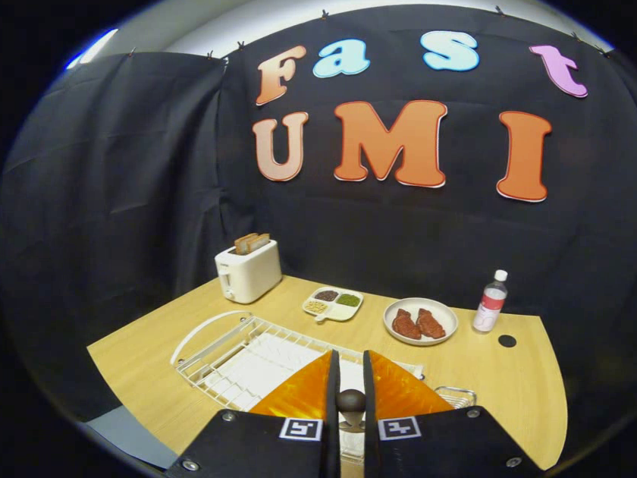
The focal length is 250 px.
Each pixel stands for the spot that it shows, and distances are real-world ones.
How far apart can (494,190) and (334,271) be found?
2.019 feet

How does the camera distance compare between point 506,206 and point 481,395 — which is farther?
point 506,206

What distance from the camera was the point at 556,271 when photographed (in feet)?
1.495

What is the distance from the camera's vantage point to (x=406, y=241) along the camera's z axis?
70.5cm

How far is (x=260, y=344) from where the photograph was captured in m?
0.501

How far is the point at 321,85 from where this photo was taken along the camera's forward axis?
0.688m

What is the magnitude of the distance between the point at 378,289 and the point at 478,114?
2.317ft

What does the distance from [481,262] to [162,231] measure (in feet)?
3.885

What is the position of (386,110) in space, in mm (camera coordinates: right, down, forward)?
(182, -430, 608)

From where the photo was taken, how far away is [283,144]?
84.9 cm

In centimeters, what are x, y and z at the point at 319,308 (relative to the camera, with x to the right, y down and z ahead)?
(0.0, 21.2, 64.2)

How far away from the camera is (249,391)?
1.188 feet

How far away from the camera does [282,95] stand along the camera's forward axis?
2.582ft

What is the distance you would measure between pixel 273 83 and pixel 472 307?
1.172m

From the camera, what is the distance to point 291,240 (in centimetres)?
97.9

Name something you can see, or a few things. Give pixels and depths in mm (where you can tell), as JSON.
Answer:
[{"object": "dish rack", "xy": [221, 351]}, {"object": "dark rounded knob", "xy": [350, 402], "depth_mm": 84}, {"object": "table", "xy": [509, 393], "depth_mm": 277}, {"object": "divided snack tray", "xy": [333, 303], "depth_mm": 662}, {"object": "bottle", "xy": [490, 302], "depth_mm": 454}]

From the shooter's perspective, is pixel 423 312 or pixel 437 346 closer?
pixel 437 346

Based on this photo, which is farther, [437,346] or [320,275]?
[320,275]
